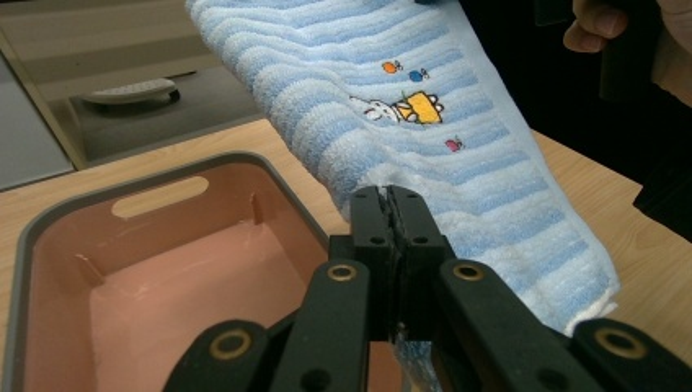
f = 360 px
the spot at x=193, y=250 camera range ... 0.359 metres
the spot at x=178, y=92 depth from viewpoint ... 1.872 metres
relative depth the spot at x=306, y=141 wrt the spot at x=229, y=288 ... -0.182 metres
